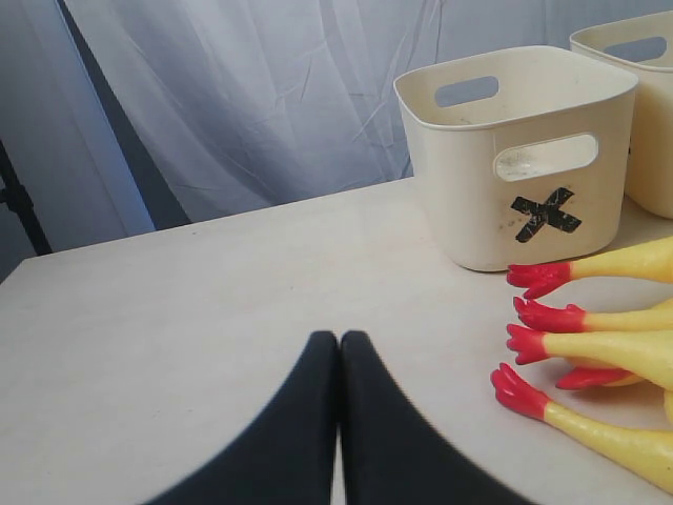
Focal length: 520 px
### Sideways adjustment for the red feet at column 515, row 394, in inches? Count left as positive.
-4.3

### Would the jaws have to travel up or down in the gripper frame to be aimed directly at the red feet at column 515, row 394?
down

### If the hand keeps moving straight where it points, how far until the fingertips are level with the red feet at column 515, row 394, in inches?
6.5

